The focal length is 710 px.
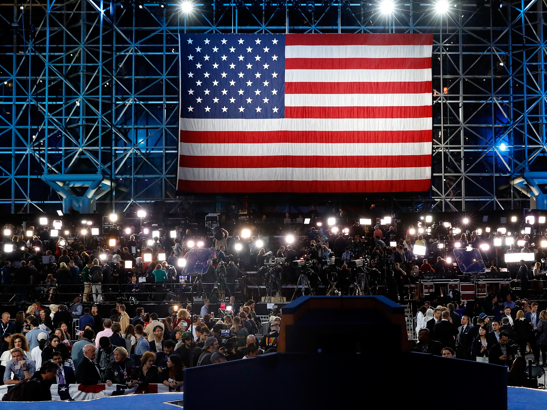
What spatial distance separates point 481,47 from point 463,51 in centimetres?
68

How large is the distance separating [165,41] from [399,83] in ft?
27.6

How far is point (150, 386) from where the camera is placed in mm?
7673

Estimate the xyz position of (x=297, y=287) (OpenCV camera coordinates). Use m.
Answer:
(0.55, 1.89, 16.22)

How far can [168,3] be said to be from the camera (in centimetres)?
2452

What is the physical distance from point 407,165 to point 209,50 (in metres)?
7.42

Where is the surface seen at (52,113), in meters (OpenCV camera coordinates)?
(-7.49, -3.11, 24.73)

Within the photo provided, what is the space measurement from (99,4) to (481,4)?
12.4 m

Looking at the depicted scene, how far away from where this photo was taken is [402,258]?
1779 cm

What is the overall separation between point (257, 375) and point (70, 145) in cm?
2376

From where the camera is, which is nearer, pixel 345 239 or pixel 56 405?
pixel 56 405

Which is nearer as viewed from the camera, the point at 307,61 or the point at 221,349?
the point at 221,349

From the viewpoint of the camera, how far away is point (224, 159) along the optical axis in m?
23.1

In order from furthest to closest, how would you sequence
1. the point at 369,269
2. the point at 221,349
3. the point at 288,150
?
the point at 288,150 > the point at 369,269 > the point at 221,349

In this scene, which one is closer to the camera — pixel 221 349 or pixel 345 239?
pixel 221 349

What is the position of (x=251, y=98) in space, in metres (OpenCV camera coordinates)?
(-0.72, -3.47, 23.21)

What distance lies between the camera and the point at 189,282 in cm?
1698

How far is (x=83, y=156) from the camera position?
80.6 feet

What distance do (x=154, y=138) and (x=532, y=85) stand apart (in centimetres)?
1406

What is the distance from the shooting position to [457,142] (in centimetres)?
2599

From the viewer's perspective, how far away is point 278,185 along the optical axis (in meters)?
23.2

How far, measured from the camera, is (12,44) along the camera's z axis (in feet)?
85.7

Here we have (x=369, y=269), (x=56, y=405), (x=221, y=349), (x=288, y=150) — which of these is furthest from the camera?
(x=288, y=150)
